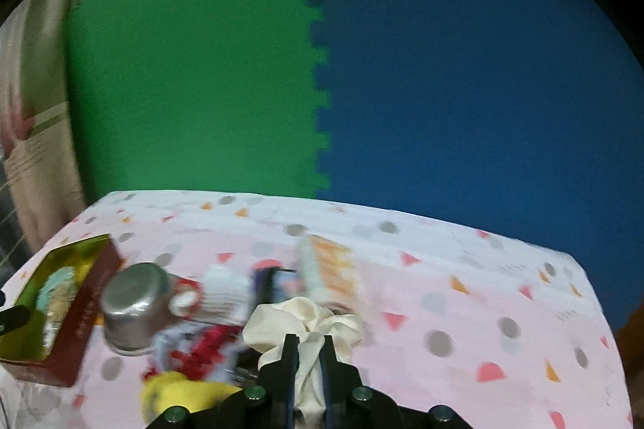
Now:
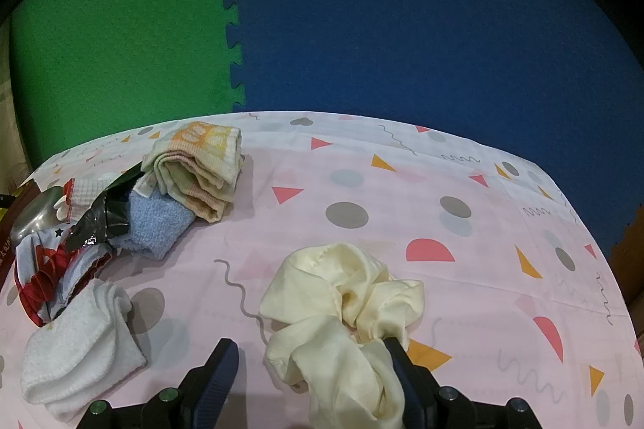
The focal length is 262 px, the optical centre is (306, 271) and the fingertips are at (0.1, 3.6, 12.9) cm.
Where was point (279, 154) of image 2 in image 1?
[379, 271]
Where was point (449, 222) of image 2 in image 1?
[504, 343]
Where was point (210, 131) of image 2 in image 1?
[335, 257]
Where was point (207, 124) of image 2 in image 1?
[327, 242]
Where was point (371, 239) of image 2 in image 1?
[455, 366]
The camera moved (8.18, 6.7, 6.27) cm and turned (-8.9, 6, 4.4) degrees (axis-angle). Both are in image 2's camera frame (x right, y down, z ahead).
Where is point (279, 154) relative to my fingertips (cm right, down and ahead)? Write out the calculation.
Same point in image 1: (379, 271)
Lens distortion: too large to triangulate
Depth ≈ 25.1 cm
Right of the camera ≈ -2.9 cm
Down from the camera ≈ -12.1 cm
From the fingertips = (right, down, depth) − fingertips = (-2.9, -12.1, 25.1) − (0.1, 3.6, 12.9) = (-3.0, -15.7, 12.2) cm
Between the fingers? no
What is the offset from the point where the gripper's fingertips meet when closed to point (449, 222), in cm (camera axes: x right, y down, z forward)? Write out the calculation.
Same point in image 1: (504, 343)
Lens distortion: too large to triangulate
Depth ≈ 18.6 cm
Right of the camera ≈ 11.5 cm
Down from the camera ≈ -4.0 cm
From the fingertips = (right, down, depth) − fingertips = (11.5, -4.0, 18.6) − (0.1, 3.6, 12.9) = (11.4, -7.6, 5.7) cm
Between the fingers? no
